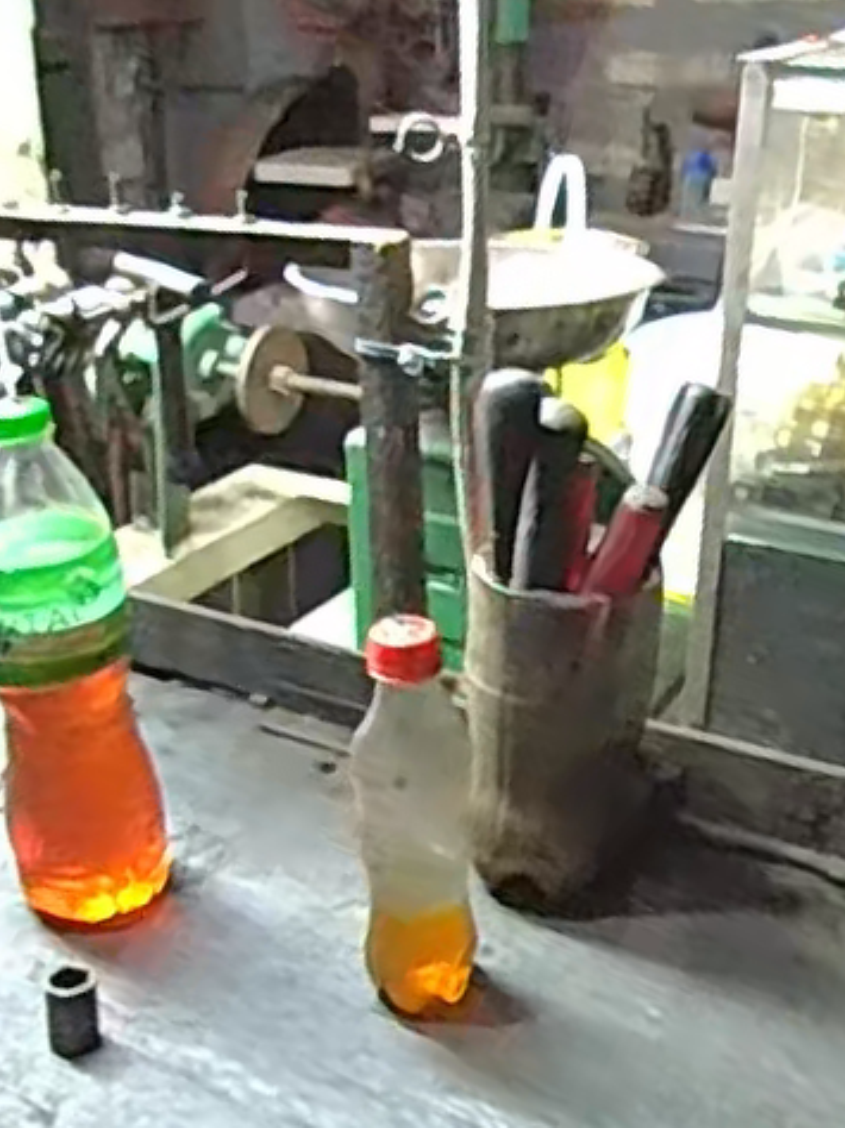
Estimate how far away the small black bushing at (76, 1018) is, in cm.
66.1
